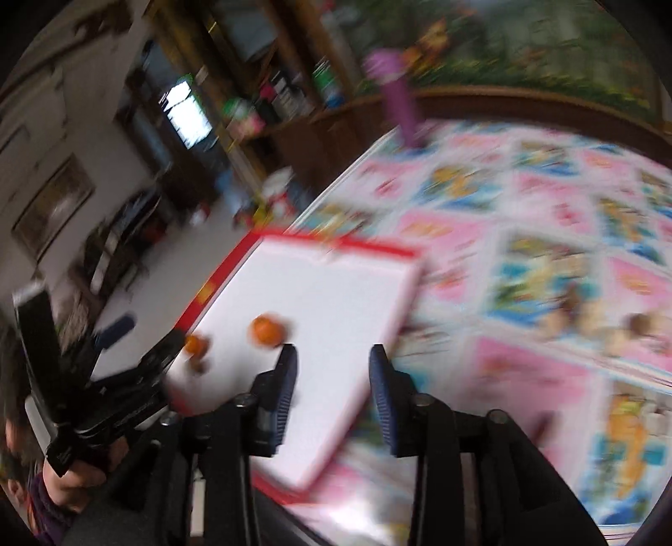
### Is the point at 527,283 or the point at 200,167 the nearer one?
the point at 527,283

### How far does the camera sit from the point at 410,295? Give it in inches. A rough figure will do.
about 10 inches

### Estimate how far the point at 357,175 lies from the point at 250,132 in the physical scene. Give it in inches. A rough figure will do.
about 64 inches

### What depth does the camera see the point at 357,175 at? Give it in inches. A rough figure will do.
about 18 inches

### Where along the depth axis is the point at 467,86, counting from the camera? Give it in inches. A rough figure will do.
about 32 inches

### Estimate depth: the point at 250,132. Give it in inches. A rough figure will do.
about 63 inches

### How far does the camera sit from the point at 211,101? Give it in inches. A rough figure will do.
about 60 inches

